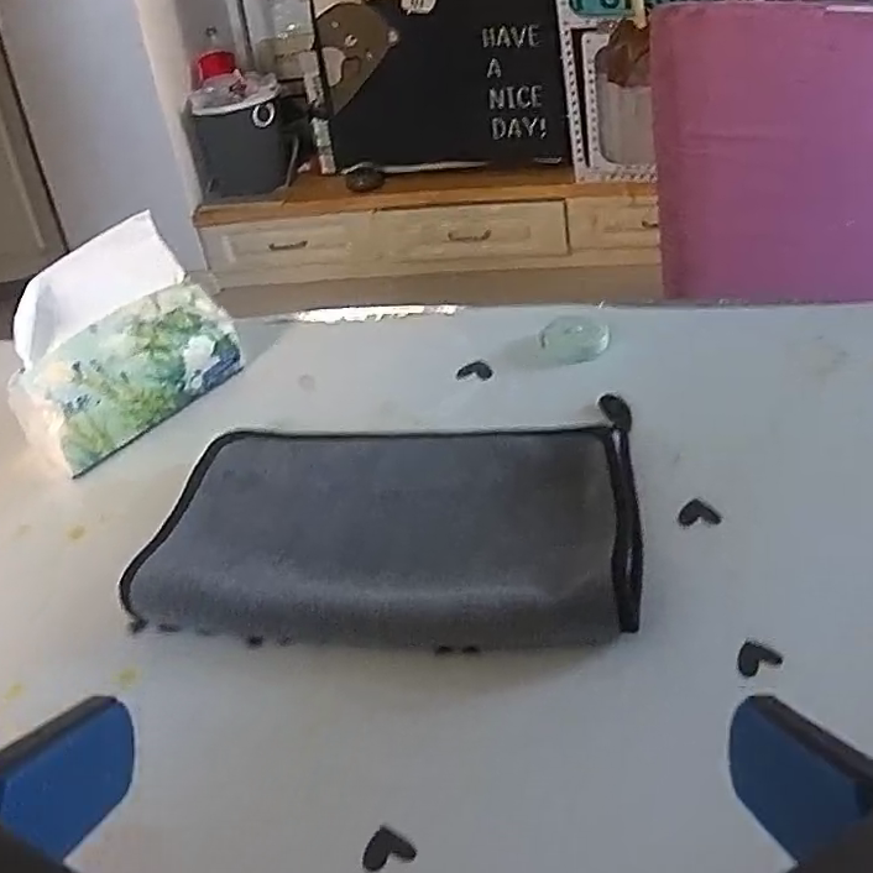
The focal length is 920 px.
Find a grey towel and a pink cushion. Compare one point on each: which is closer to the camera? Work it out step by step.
Grey towel: at (435, 542), depth ~ 54.3 cm
Pink cushion: at (821, 145), depth ~ 170.9 cm
Depths: 54.3 < 170.9
Closer: grey towel
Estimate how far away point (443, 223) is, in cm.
223.6
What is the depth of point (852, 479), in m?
0.548
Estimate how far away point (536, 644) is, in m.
0.481
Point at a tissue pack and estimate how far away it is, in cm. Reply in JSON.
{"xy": [113, 357], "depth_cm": 65.8}
